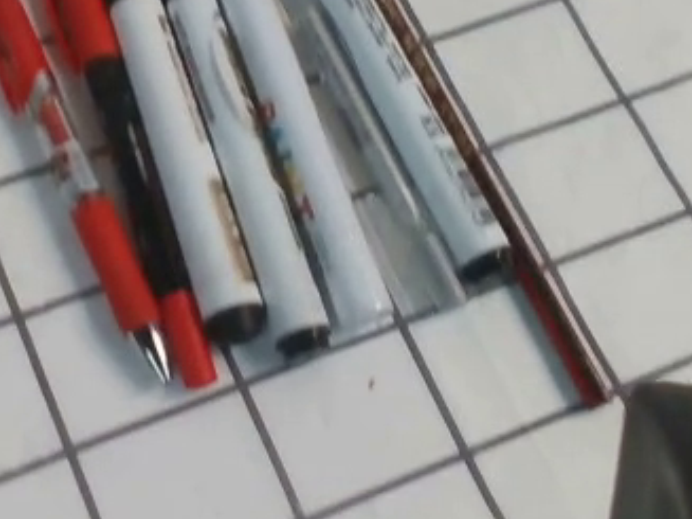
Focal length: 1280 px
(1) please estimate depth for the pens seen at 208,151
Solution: Roughly 36.1 cm.
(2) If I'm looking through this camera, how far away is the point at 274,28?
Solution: Roughly 38.0 cm.
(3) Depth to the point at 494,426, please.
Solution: Roughly 36.1 cm.
